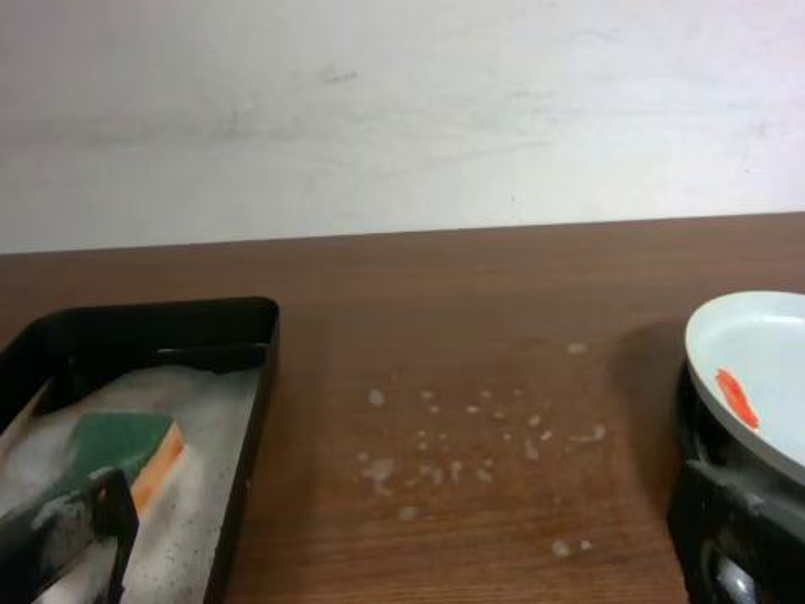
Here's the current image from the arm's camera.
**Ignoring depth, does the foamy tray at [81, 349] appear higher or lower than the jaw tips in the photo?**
higher

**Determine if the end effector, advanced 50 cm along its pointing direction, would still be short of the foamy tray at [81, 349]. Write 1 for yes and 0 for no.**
0

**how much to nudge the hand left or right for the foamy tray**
24.1 cm left

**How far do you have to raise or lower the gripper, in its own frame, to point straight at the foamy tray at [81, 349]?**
13.7 cm down

